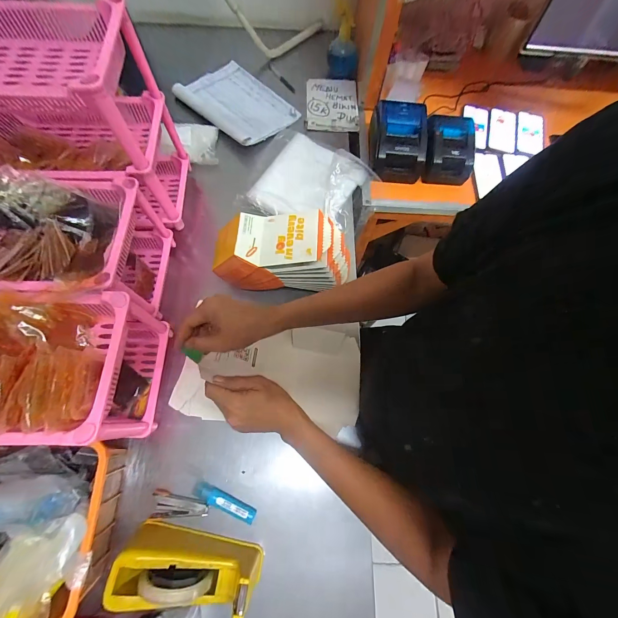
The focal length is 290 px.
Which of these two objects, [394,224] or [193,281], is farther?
[394,224]

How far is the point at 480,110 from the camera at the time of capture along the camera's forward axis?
835 mm

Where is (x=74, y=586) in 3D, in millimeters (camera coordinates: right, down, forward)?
(-287, 339, 352)

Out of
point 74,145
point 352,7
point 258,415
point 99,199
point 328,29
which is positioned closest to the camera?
point 258,415

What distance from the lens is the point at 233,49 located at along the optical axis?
3.098ft

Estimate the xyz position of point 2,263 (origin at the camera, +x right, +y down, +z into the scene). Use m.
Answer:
(-0.432, -0.064, 0.406)

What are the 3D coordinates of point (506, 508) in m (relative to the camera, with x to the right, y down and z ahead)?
(0.213, 0.216, 0.311)

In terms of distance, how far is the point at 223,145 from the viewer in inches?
28.51

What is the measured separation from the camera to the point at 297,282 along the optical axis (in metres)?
0.57

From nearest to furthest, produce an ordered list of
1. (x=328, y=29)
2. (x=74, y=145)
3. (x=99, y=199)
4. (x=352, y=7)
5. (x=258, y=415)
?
1. (x=258, y=415)
2. (x=99, y=199)
3. (x=74, y=145)
4. (x=352, y=7)
5. (x=328, y=29)

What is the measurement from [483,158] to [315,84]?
52.2 cm

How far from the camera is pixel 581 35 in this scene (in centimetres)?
61.8

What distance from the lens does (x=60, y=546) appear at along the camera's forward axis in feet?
1.22

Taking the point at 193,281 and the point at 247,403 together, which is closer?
the point at 247,403

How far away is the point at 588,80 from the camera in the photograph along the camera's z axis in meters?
0.90

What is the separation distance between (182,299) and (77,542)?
45.1 centimetres

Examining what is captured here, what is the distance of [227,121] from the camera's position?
0.74 m

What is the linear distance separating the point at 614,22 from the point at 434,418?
0.90m

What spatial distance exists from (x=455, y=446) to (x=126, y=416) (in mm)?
540

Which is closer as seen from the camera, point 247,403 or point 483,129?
point 247,403

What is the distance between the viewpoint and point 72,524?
0.38 metres

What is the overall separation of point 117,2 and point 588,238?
0.67 meters

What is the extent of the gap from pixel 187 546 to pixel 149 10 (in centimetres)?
138.0
